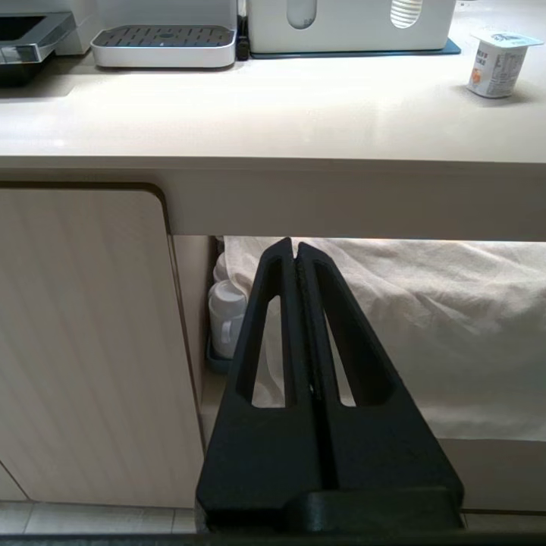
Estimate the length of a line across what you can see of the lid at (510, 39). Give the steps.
Real size ≈ 6.8 cm
Edge pixels: (479, 39), (539, 39)
Size in pixels = 539 - 479 = 60 px
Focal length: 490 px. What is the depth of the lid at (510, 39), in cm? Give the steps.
Distance = focal length · real size / size in pixels = 490 · 6.8 / 60 = 55.5 cm
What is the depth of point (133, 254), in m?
0.568
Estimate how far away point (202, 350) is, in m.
0.843
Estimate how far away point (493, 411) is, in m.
0.826
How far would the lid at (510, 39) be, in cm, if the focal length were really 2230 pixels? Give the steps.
Distance = focal length · real size / size in pixels = 2230 · 6.8 / 60 = 252.7 cm
